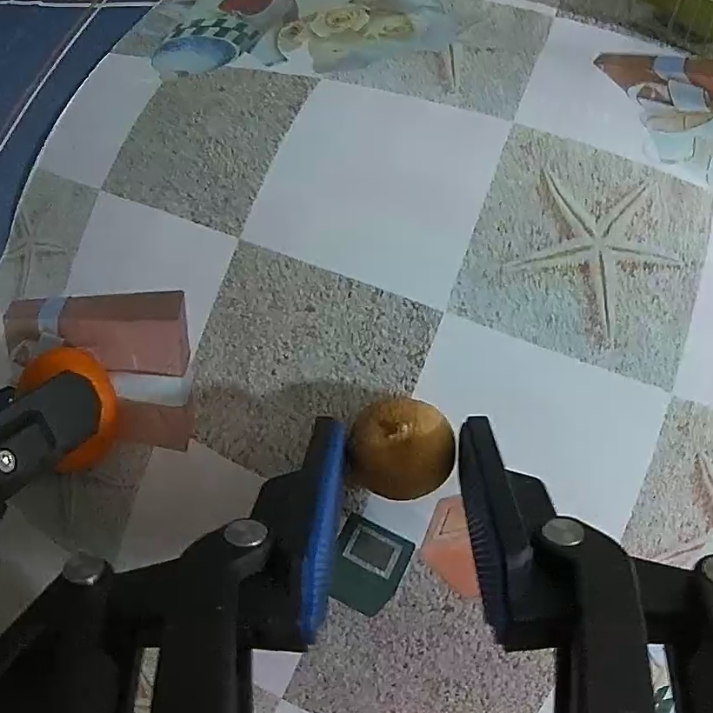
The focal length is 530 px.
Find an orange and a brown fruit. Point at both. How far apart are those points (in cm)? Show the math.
Orange: at (107, 411), depth ≈ 14.1 cm
Brown fruit: at (403, 460), depth ≈ 11.6 cm
Offset across the image ≈ 8.8 cm
Depth offset = 14.1 − 11.6 = 2.5 cm
Distance = √(offset across the image² + depth offset²) = √(8.8² + 2.5²) = 9.1 cm
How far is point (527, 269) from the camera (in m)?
0.144
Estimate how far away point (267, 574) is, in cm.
7.5
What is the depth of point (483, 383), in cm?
13.8
